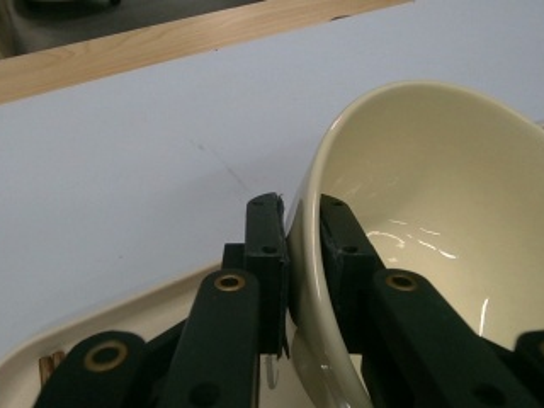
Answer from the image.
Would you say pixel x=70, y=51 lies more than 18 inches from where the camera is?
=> no
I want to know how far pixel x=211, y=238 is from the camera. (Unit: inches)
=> about 7.4 inches
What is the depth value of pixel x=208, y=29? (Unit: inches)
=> about 13.6 inches
